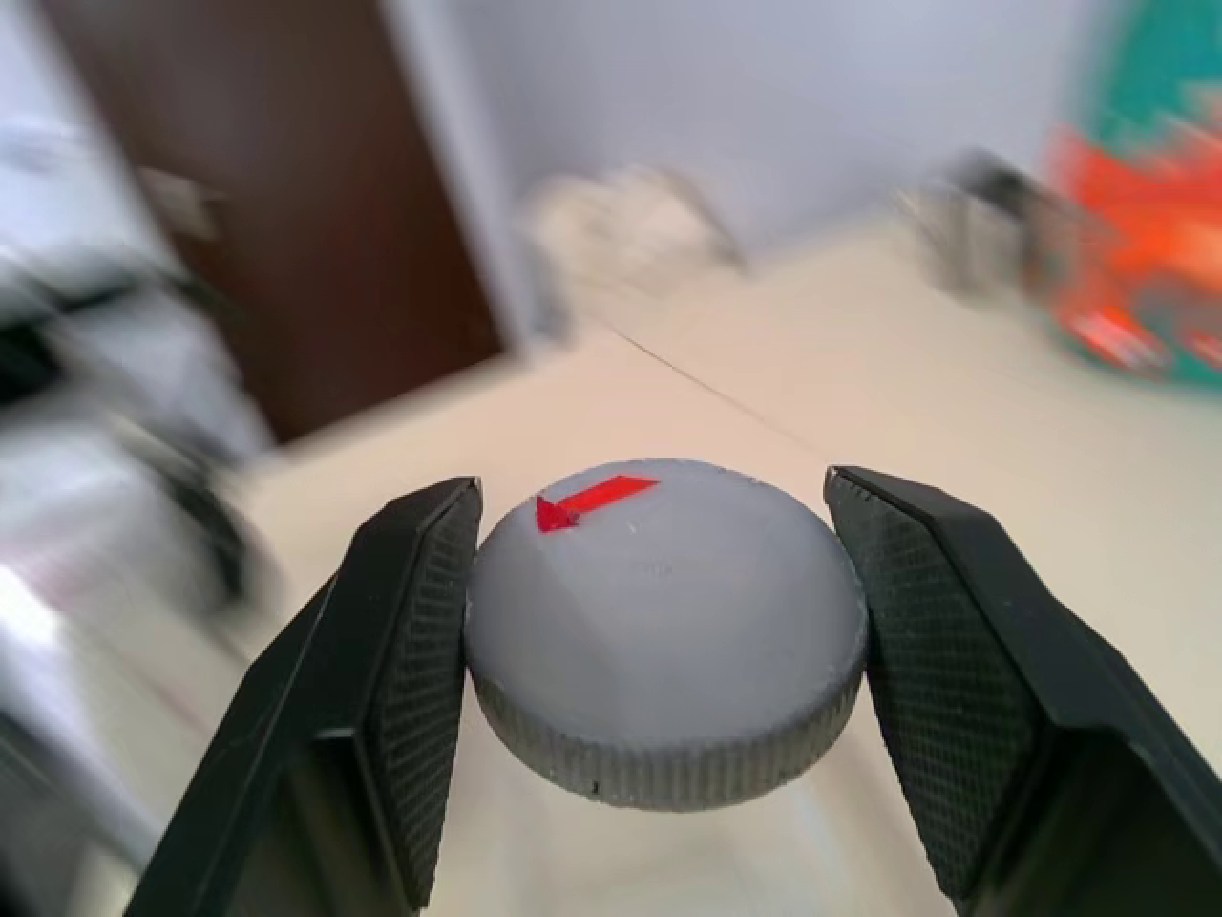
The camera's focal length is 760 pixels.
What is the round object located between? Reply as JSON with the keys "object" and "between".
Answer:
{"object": "grey round lid", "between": "the two black gripper jaws"}
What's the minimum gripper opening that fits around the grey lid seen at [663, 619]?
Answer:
about 4.3 cm
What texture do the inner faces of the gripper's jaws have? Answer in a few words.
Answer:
A fine grid of small bumps
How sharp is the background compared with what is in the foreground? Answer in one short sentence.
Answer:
The background is very blurry, while the foreground is fairly sharp.
